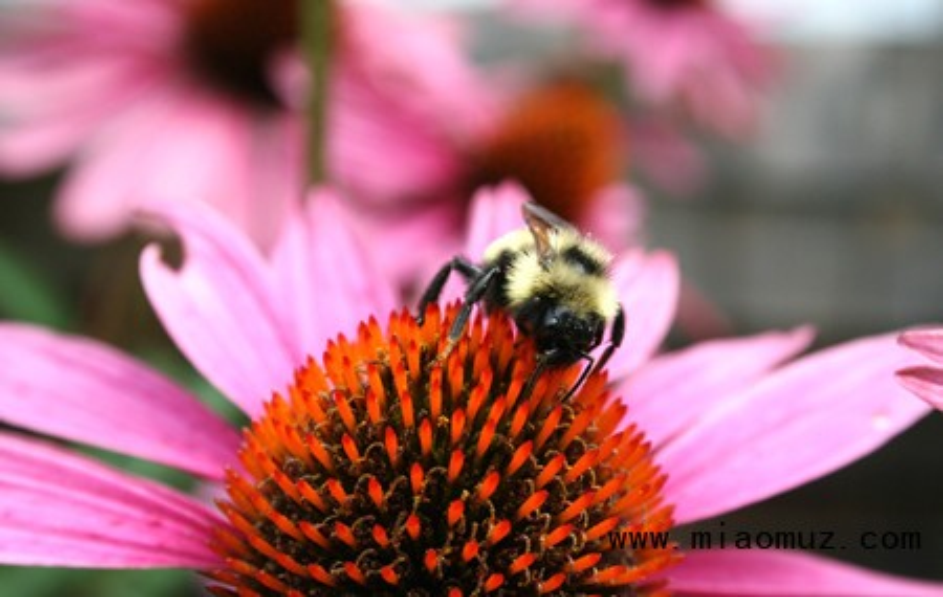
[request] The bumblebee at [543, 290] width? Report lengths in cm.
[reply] 1.2 cm
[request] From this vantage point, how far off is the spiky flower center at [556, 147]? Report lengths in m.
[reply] 0.300 m
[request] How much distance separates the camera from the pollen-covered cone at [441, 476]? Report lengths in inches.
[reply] 6.4 in
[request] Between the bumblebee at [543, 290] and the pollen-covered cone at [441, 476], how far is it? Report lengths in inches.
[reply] 0.6 in
